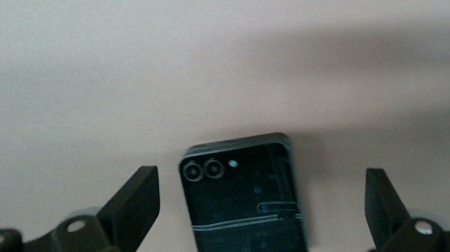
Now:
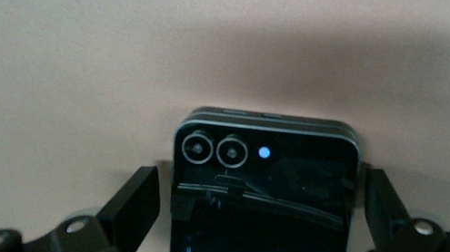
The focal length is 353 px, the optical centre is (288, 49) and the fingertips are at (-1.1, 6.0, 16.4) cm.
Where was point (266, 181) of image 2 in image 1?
[239, 181]
